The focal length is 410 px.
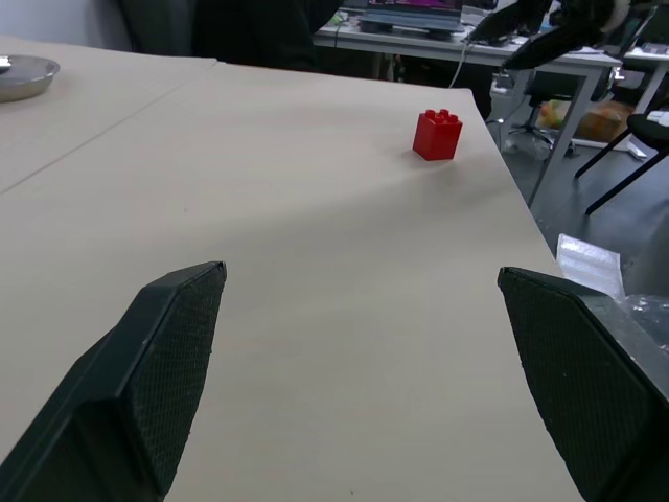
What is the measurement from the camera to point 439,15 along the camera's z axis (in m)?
1.160

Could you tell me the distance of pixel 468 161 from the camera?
1.398 feet

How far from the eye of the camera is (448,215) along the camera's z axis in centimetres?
33.3

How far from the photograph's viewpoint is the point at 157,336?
6.5 cm

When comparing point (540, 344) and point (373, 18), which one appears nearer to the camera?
point (540, 344)

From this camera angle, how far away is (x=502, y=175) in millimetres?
407

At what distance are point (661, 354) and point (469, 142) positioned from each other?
441mm

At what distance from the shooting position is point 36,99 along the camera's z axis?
0.476 m

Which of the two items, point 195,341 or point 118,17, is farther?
point 118,17

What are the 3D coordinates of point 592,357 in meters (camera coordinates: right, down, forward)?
(0.043, 0.018, 0.068)

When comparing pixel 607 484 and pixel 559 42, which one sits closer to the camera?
pixel 607 484

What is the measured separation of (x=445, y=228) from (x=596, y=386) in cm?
25.5

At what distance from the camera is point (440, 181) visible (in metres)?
0.384

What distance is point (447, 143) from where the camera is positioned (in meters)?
0.415

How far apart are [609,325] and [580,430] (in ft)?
0.063

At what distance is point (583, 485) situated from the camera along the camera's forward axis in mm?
70

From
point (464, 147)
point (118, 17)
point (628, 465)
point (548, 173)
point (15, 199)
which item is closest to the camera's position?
point (628, 465)

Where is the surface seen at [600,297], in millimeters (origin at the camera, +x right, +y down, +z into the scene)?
(50, 8, 76)

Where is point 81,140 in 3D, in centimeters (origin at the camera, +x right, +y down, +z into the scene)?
(-24.4, -10.8, 39.3)

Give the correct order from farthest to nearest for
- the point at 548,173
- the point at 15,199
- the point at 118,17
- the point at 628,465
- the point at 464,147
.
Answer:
the point at 548,173
the point at 118,17
the point at 464,147
the point at 15,199
the point at 628,465

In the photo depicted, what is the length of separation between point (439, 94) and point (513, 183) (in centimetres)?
30.1

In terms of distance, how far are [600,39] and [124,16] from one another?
959mm
